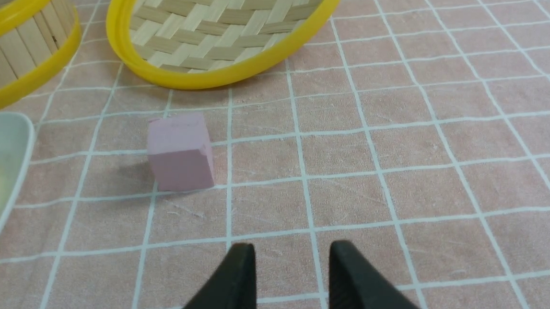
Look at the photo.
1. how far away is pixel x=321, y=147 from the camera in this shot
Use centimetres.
29.5 cm.
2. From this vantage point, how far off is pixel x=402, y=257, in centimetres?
23.2 cm.
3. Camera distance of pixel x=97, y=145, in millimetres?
315 mm.
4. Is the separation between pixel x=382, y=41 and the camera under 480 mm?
Yep.
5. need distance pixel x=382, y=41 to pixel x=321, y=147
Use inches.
5.6 in.
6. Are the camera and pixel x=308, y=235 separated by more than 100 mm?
Yep.
